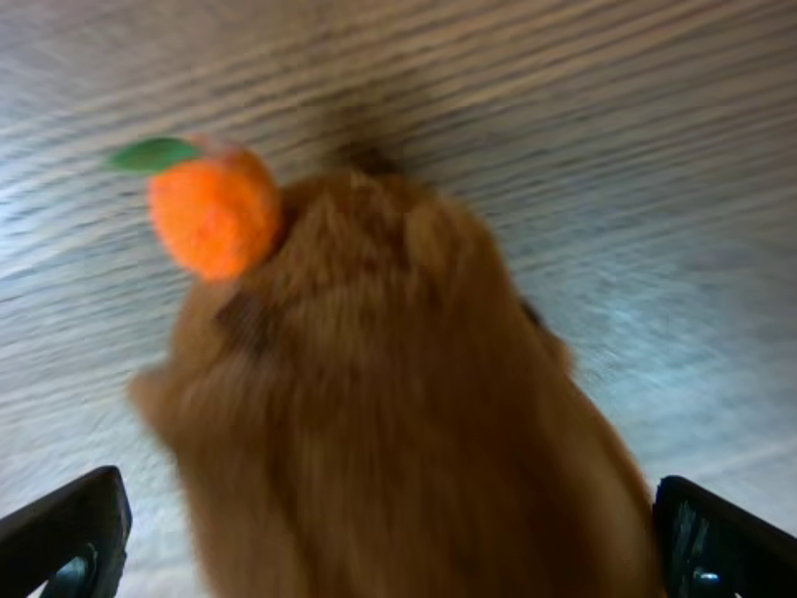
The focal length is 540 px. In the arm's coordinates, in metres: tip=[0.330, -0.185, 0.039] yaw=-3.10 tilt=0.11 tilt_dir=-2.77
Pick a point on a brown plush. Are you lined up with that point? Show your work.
Brown plush: at (405, 464)
Spot straight below the gripper: (379, 363)
Gap right in the image ≈ 0.000 m
Gap up in the image ≈ 0.017 m (measured parallel to the ground, though from here the point appears below the landing spot)
Image right, in the arm's axes = (cos(yaw), sin(yaw)) = (cos(-3.10), sin(-3.10)) = (-0.999, -0.042)
Image up, in the arm's axes = (-sin(yaw), cos(yaw)) = (0.042, -0.999)
Move = gap right × image right + gap up × image up = 0.000 × (-0.999, -0.042) + 0.017 × (0.042, -0.999) = (0.001, -0.017) m
New position = tip + move = (0.330, -0.185) + (0.001, -0.017) = (0.331, -0.202) m
Length of the move = √(0.001² + (-0.017)²) = 0.017 m
Lined up (within 0.02 m)? 0.017 < 0.02, so yes
